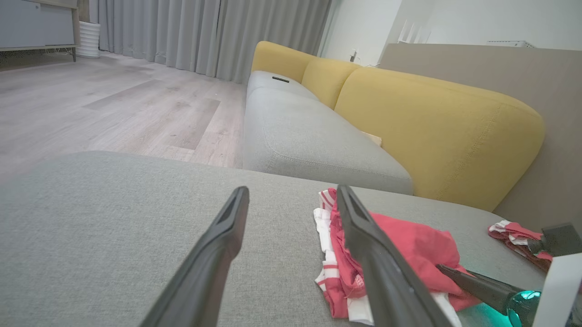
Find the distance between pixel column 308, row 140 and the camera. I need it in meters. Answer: 0.722 m
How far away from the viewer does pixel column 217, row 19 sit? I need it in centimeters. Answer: 300.0 cm
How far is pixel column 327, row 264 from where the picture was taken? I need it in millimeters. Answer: 244 mm
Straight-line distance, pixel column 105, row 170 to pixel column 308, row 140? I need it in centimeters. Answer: 53.2 cm
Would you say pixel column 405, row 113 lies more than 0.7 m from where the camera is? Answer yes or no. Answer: yes
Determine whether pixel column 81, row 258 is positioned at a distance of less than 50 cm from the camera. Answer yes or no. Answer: yes
